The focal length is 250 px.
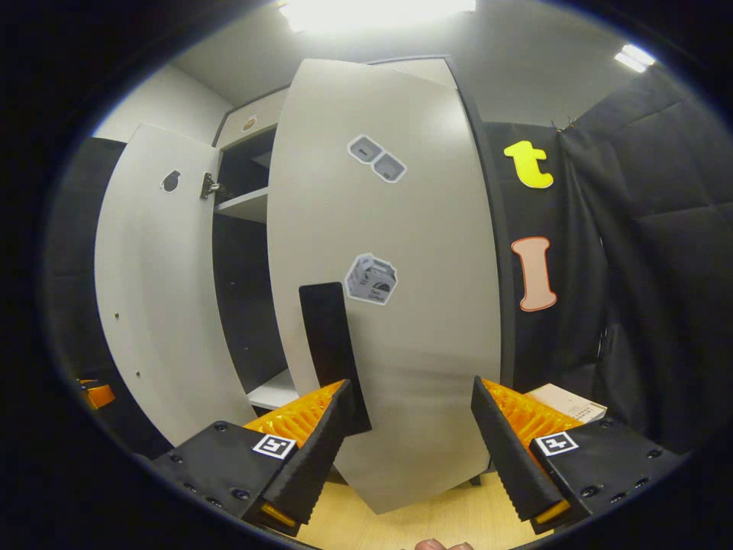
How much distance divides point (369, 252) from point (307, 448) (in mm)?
216

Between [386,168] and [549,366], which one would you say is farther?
[549,366]

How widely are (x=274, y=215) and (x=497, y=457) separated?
0.317m

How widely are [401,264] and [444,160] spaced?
153 millimetres

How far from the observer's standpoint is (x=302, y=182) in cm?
26.9

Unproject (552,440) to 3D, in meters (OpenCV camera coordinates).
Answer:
(0.065, 0.071, 0.050)

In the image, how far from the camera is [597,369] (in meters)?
0.577

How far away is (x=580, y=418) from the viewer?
13.12 inches

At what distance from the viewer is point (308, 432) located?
8.6 cm

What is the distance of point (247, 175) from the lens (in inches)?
20.22

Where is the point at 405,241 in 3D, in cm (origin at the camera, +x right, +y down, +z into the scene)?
(4.1, -4.0, 25.5)

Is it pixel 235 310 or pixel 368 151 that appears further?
pixel 235 310

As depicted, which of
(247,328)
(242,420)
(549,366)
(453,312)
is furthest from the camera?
(549,366)

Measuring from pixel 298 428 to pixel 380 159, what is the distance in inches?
11.52

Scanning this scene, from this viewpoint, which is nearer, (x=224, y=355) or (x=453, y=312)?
(x=453, y=312)

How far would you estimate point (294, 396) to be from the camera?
0.421 meters

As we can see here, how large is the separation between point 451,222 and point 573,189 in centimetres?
96.7

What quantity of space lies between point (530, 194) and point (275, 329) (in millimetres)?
1038

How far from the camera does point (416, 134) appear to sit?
25.6cm

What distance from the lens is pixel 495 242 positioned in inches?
9.70

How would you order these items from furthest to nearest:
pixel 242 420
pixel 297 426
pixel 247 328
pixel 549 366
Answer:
pixel 549 366
pixel 247 328
pixel 242 420
pixel 297 426

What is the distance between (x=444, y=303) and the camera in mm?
250

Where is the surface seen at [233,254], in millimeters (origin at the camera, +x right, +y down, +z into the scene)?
(-294, -50, 475)
